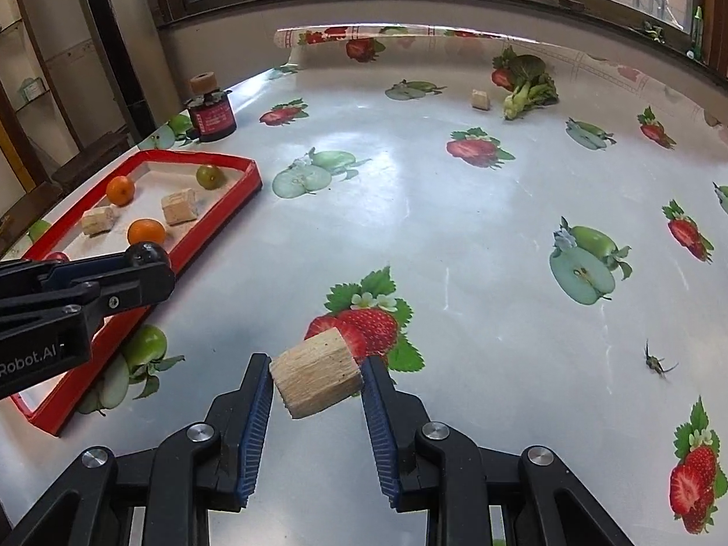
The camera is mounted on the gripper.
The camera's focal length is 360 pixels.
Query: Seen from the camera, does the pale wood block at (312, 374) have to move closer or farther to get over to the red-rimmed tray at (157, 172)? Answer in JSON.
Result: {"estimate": "farther"}
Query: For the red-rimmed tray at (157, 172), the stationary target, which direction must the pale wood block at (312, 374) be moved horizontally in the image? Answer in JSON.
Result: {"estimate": "left"}
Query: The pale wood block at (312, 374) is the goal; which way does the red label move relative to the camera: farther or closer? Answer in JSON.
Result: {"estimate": "closer"}
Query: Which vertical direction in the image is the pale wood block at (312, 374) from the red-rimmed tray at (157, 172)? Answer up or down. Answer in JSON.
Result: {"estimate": "down"}
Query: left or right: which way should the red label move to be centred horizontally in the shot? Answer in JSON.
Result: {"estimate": "right"}
